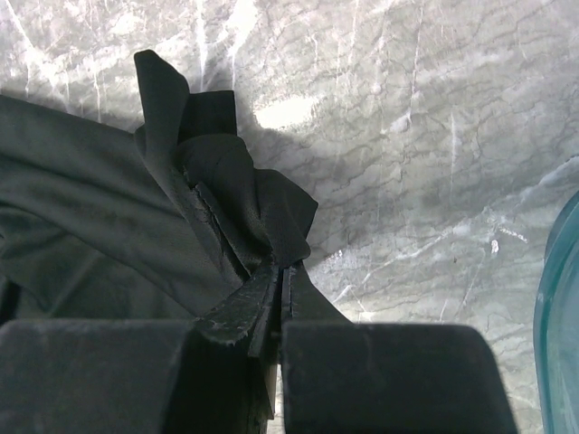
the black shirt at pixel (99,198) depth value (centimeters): 24
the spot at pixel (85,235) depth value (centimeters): 25
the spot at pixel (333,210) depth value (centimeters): 21
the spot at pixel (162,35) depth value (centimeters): 21
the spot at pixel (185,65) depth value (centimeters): 21
